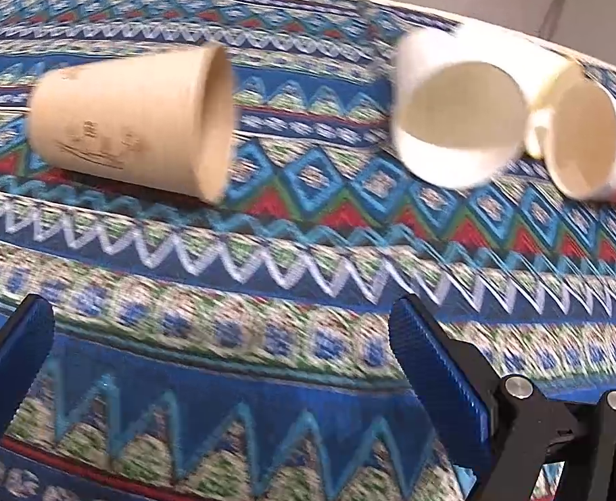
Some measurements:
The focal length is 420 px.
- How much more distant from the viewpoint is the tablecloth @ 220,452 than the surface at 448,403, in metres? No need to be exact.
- The depth gap between the surface at 448,403 and the farther tablecloth @ 220,452 is 0.04 metres.
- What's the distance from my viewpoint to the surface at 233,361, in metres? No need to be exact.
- The camera is separated from the surface at 233,361 by 0.15 metres.
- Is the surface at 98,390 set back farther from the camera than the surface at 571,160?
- no
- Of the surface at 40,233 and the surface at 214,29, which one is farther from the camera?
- Checking the surface at 214,29 against the surface at 40,233, the farther from the camera turns out to be the surface at 214,29.
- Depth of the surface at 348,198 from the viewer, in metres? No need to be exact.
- The depth of the surface at 348,198 is 0.20 metres.
